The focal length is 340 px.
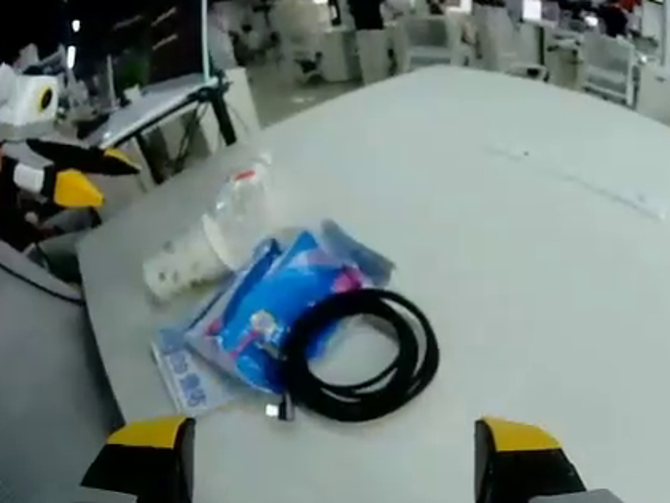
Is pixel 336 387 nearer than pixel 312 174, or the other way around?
pixel 336 387

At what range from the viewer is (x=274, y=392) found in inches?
8.41

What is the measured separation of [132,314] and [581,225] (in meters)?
0.512

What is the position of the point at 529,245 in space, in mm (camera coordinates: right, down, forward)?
(196, -7, 300)

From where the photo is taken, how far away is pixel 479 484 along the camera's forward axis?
0.078 metres

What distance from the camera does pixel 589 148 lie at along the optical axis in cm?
44.3

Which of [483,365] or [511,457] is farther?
[483,365]

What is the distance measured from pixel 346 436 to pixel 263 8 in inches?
200.15

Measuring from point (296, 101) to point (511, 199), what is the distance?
131.80 inches

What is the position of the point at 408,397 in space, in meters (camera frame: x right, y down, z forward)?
(0.047, 0.093, 0.198)

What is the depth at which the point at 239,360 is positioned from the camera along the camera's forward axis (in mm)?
217

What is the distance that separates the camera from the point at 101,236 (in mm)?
477

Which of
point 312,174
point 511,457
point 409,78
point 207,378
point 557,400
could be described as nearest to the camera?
point 511,457

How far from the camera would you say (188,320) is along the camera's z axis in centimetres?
28.4

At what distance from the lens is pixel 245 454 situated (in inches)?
7.63

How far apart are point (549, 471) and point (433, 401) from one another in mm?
148

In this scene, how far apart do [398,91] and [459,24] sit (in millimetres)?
2093

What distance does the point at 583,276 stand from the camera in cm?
25.6

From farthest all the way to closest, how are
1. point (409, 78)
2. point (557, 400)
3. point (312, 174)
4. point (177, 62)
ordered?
point (409, 78), point (177, 62), point (312, 174), point (557, 400)

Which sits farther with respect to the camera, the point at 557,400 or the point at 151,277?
the point at 151,277

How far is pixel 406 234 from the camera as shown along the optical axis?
1.121 ft

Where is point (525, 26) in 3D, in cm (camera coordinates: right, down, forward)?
(176.1, -207.9, 220.9)

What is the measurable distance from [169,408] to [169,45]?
0.700 metres
